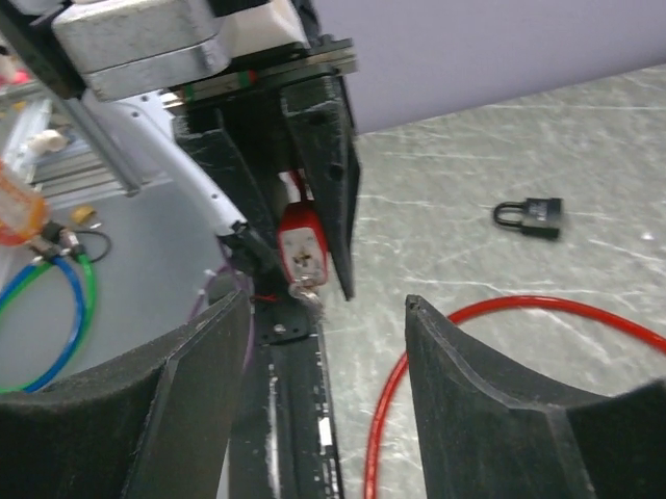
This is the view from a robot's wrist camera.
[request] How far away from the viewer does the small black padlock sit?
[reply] 59.1 cm
